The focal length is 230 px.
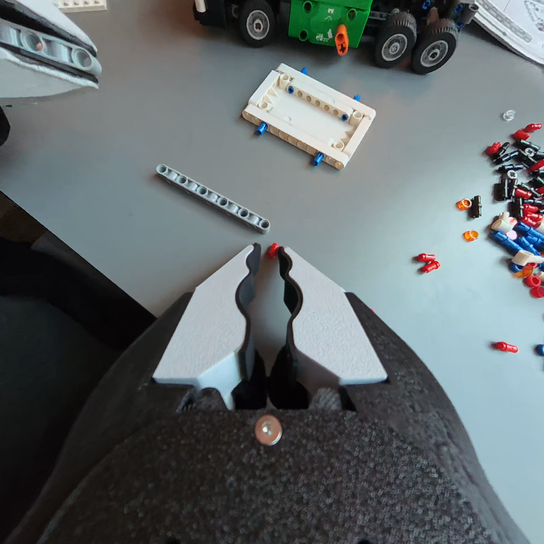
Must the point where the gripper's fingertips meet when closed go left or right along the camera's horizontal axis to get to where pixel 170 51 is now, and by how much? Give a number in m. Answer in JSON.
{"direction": "left", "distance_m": 0.082}

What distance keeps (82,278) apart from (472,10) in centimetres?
41.7

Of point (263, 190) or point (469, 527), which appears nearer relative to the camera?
point (469, 527)

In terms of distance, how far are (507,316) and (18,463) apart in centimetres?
29.4

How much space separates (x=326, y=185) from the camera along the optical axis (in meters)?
0.17

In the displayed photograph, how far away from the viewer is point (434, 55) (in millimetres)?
182

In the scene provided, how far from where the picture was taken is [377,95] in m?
0.19

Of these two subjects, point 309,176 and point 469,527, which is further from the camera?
point 309,176

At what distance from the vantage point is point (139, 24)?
0.19 meters

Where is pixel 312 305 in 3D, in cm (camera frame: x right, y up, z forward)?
(1.6, -1.3, 8.9)

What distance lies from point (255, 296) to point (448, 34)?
23.8cm

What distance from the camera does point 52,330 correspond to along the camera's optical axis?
0.599 feet

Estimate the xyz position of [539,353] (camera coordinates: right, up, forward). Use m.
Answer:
(0.172, -0.053, 0.147)

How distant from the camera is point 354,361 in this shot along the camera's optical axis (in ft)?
0.22

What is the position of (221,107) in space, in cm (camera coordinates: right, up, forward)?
(-4.0, 12.8, 17.8)

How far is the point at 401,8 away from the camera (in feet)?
0.58

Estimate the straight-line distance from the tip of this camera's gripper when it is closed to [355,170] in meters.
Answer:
0.09

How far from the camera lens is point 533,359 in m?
0.15

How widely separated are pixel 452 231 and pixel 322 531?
19.1cm

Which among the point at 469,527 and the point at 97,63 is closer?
the point at 469,527

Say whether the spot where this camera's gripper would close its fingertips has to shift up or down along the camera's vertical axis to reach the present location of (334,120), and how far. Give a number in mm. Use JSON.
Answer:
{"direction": "up", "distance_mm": 103}

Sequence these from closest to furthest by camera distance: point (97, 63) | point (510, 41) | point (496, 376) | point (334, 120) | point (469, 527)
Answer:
point (469, 527), point (97, 63), point (496, 376), point (334, 120), point (510, 41)

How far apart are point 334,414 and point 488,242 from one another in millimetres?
188

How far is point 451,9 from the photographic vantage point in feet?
0.57

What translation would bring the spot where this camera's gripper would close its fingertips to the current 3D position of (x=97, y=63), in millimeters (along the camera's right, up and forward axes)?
(-72, 72, -57)

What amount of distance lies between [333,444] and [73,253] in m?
0.34

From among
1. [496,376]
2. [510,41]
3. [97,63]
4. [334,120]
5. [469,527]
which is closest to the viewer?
[469,527]
